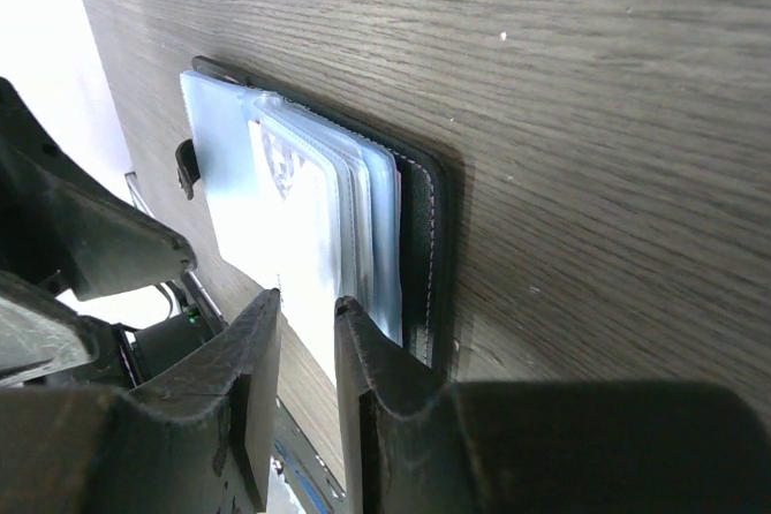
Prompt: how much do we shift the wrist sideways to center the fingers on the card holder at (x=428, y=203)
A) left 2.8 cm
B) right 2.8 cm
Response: B)

